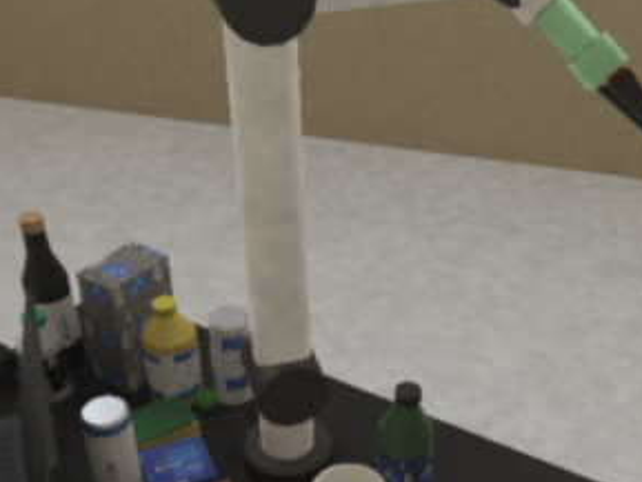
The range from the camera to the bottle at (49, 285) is 124 cm.
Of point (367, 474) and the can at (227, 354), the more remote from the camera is the can at (227, 354).
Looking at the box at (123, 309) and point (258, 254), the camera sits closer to point (258, 254).
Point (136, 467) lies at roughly 107 cm from the camera.
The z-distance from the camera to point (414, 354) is 278 cm.
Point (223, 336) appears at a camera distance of 117 cm.
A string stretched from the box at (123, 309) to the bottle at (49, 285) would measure 11 cm.
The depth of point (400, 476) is 100 cm.
